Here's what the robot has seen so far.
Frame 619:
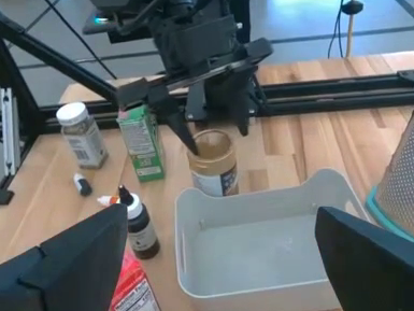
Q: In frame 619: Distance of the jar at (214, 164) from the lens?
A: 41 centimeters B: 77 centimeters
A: A
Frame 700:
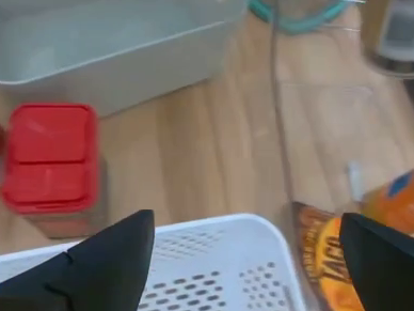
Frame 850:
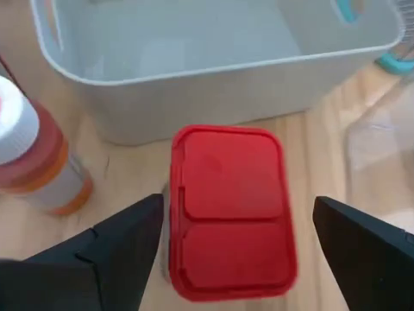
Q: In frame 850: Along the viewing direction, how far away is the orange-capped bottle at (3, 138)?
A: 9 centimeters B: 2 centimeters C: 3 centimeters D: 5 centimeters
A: A
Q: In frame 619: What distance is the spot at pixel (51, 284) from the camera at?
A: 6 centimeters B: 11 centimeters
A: A
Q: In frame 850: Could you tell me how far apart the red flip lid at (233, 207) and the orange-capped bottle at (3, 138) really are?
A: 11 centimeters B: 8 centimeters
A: B
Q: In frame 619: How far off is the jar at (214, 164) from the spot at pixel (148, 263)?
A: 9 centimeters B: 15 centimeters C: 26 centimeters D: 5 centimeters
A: B
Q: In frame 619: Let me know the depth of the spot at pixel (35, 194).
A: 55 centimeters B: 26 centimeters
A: A
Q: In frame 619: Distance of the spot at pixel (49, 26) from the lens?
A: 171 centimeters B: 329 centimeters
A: B
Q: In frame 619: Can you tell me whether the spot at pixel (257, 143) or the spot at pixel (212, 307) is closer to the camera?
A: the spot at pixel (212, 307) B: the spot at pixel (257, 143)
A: A
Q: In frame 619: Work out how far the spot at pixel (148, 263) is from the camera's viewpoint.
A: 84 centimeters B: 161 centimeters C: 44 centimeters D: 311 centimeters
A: C
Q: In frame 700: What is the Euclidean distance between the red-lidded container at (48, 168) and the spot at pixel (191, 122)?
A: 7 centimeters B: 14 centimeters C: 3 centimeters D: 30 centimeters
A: B
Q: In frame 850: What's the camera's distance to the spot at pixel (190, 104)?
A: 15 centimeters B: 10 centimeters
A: A
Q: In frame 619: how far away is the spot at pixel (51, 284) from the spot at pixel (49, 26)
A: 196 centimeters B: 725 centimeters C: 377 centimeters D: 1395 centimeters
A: C
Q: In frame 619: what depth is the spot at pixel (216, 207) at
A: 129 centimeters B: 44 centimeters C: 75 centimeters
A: B
